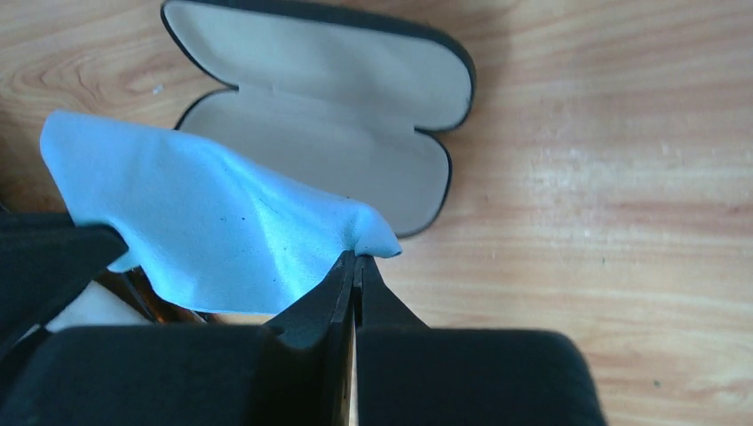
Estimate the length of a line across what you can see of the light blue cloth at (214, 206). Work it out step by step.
True size: about 6.0 cm
Edge pixels: (174, 302), (236, 154)
Size in the image = sqrt((236 - 174)^2 + (302 - 154)^2) = 160 px
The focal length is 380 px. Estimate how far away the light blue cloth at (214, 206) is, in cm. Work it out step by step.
Distance = focal length * true size / size in the image = 380 * 6.0 / 160 = 14.2 cm
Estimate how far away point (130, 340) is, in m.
0.033
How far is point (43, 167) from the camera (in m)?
0.321
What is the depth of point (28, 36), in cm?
27.6
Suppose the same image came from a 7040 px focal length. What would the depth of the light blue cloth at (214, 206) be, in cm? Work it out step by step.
Distance = focal length * true size / size in the image = 7040 * 6.0 / 160 = 264.0 cm
